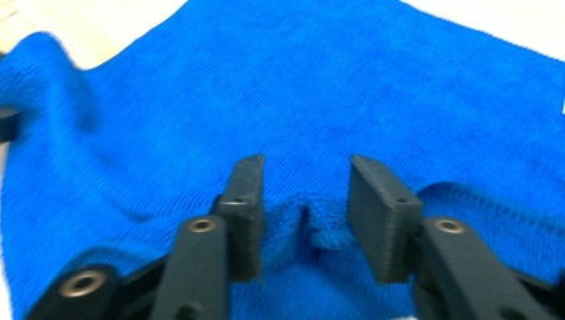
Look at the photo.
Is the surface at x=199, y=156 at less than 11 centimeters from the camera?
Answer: no
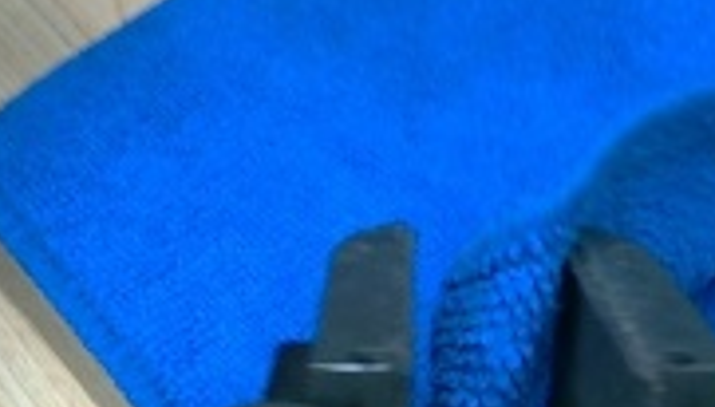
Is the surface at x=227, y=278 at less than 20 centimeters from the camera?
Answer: yes
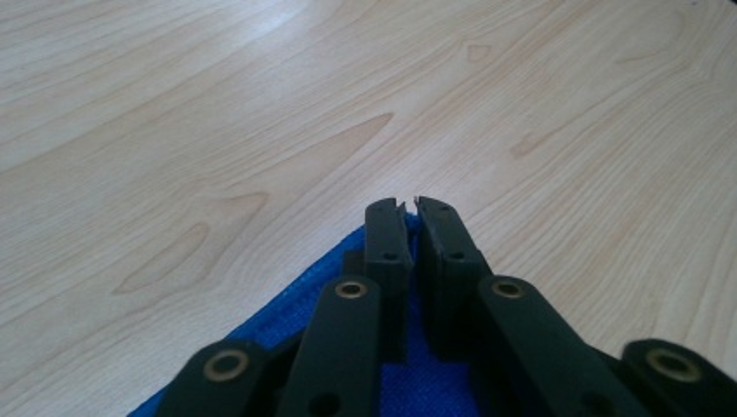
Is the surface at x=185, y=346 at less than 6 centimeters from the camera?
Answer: no
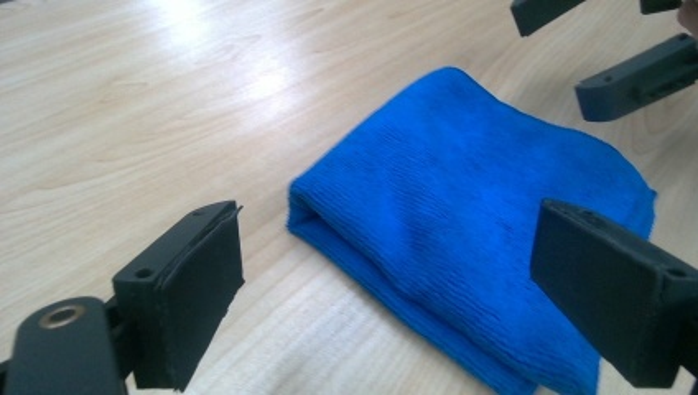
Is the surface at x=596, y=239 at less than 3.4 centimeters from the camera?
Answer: no
